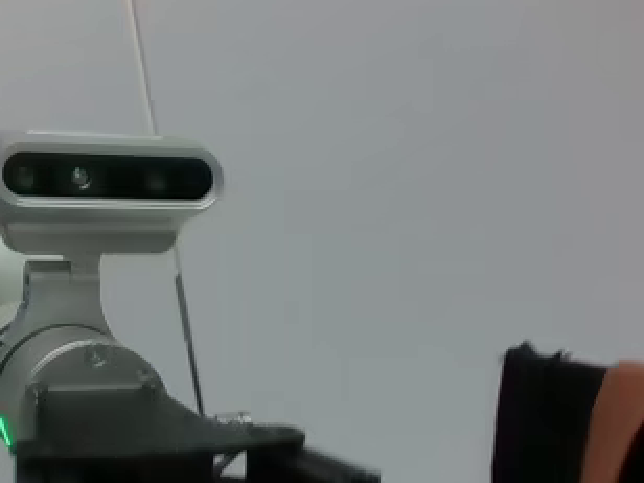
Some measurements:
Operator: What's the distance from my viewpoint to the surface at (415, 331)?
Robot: 34.6 in
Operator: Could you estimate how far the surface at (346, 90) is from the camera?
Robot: 34.2 in
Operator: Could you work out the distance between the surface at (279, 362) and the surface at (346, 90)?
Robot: 7.5 in
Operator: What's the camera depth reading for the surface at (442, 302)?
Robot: 34.7 in
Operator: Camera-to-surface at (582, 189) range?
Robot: 35.5 in
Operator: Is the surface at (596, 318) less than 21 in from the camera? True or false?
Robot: False
